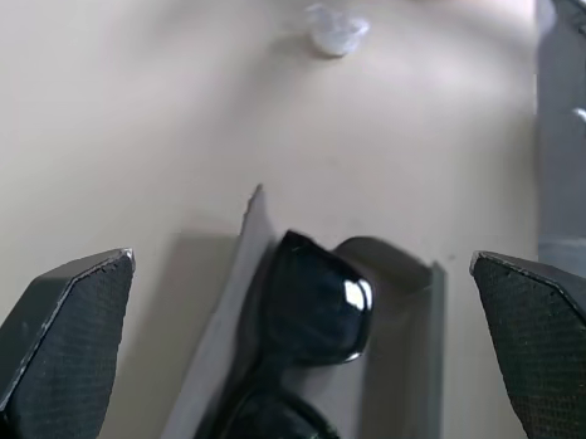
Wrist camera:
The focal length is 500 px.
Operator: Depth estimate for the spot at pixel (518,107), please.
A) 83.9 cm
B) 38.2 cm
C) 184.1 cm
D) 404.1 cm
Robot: B) 38.2 cm
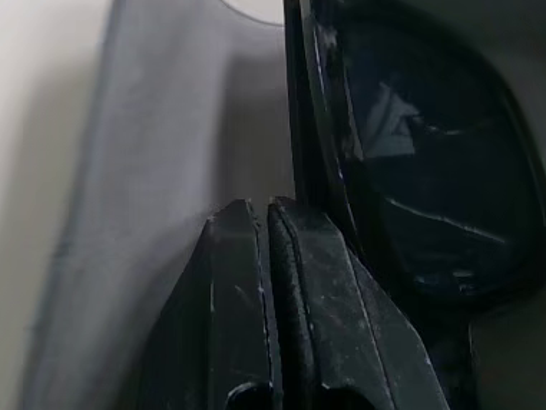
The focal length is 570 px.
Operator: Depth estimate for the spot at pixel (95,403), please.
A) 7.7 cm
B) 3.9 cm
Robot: A) 7.7 cm
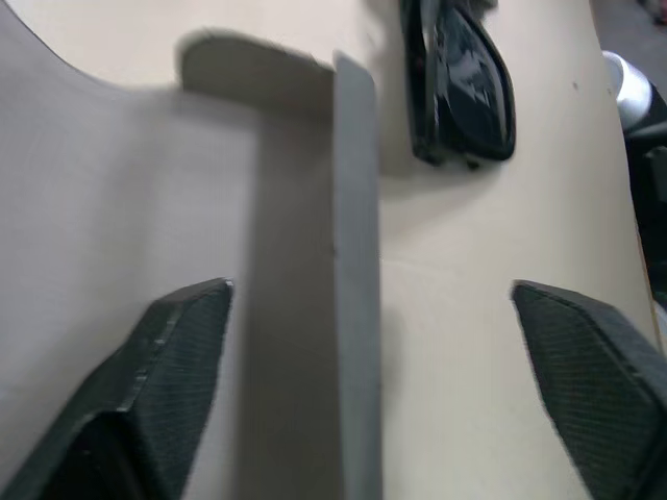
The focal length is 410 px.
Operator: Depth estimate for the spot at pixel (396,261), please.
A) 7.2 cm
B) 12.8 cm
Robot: B) 12.8 cm
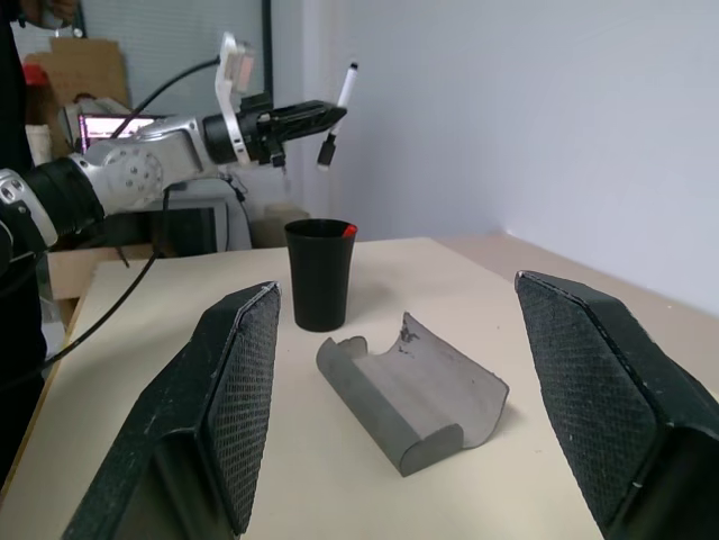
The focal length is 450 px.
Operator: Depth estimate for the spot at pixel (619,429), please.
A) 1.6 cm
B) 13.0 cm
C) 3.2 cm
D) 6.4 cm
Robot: D) 6.4 cm
